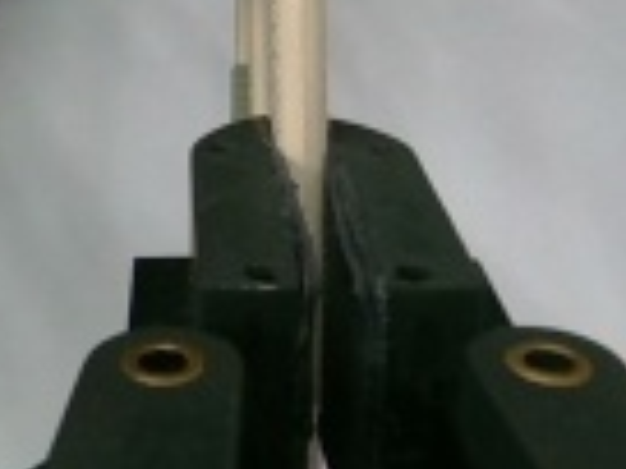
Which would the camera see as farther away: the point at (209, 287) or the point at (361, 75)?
The point at (361, 75) sits farther back.

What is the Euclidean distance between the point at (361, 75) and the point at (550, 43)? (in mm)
I'd say 52 mm.

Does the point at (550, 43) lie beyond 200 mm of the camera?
yes

